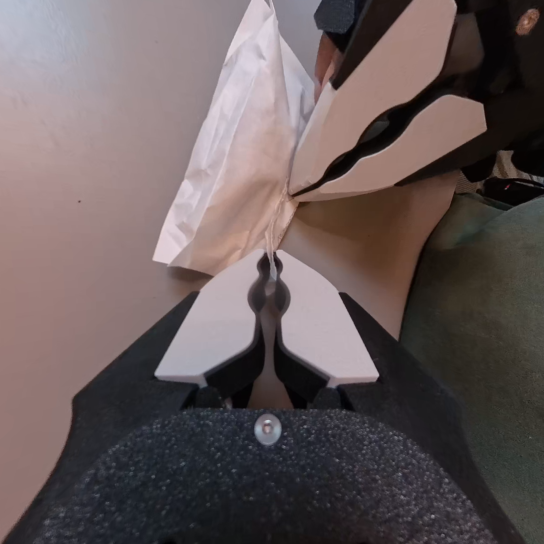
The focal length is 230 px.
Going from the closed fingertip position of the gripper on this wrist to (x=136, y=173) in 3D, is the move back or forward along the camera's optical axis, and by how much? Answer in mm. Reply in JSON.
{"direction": "back", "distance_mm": 36}

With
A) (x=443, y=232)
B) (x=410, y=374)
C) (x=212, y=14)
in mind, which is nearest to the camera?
(x=410, y=374)

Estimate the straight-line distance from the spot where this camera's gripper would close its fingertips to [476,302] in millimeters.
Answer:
183

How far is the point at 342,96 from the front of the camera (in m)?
0.097

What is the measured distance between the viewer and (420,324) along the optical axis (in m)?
0.212

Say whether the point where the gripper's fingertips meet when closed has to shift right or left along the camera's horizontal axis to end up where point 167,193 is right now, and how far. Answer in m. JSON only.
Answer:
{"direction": "left", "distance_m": 0.052}

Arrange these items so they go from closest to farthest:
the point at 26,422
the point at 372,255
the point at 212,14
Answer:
the point at 26,422, the point at 212,14, the point at 372,255

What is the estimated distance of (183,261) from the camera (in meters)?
0.101

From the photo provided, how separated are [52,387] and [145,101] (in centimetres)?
13.3

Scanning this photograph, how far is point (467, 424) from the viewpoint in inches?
6.59

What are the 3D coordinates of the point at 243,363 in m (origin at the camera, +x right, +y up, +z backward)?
(-0.008, -0.028, -0.068)

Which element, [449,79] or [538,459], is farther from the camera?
[538,459]

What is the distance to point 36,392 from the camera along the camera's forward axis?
92 millimetres

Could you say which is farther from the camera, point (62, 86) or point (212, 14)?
point (212, 14)

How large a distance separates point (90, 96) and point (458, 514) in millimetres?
171

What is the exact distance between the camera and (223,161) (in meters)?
0.096

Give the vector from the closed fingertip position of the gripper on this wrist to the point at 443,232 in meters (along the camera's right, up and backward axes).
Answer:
(0.180, 0.032, -0.096)

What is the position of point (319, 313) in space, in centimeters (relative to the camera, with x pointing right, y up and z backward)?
(1.8, -1.5, -8.5)

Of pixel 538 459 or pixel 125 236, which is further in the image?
pixel 538 459

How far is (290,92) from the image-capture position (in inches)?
5.52

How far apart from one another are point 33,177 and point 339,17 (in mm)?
143

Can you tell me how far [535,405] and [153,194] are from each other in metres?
0.261

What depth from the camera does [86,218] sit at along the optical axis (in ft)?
0.324

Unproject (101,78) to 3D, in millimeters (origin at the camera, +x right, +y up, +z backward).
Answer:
(-75, 85, -100)

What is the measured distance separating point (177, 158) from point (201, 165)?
0.027 metres

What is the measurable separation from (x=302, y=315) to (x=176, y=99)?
0.123 m

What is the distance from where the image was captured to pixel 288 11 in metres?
0.148
